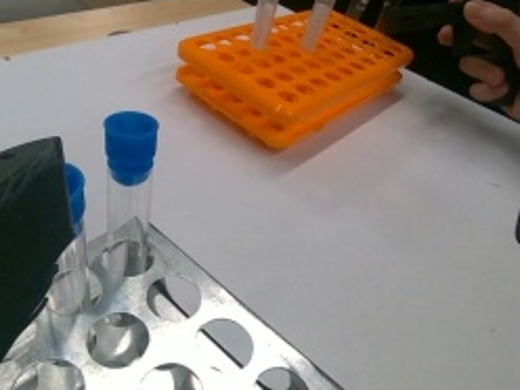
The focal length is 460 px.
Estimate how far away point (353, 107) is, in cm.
42.5
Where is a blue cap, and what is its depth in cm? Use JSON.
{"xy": [128, 126], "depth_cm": 14.1}
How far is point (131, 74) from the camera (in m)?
0.414
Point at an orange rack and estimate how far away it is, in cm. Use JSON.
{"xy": [279, 89], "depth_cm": 35.3}
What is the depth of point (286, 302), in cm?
25.4
